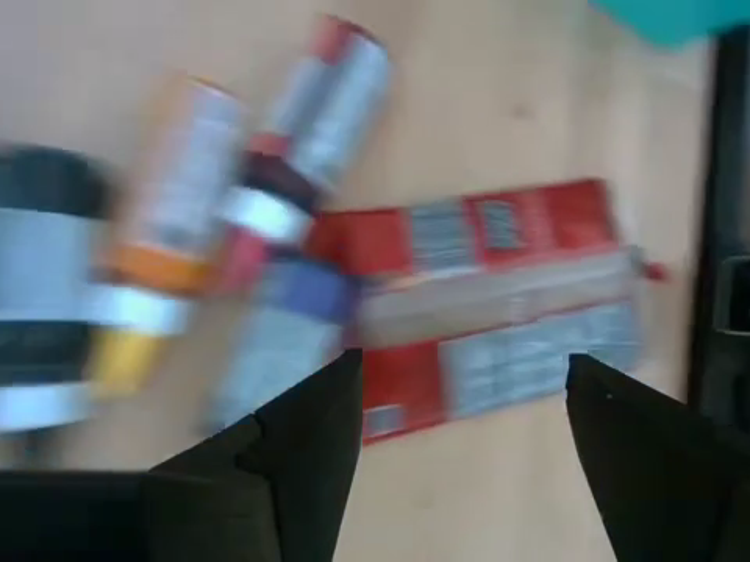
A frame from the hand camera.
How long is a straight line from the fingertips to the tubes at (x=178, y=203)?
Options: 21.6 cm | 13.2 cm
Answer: 13.2 cm
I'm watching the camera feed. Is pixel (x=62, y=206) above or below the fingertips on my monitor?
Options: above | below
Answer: above
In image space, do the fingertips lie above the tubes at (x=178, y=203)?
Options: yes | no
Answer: no
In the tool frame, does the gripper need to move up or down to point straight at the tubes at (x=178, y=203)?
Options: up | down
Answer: up
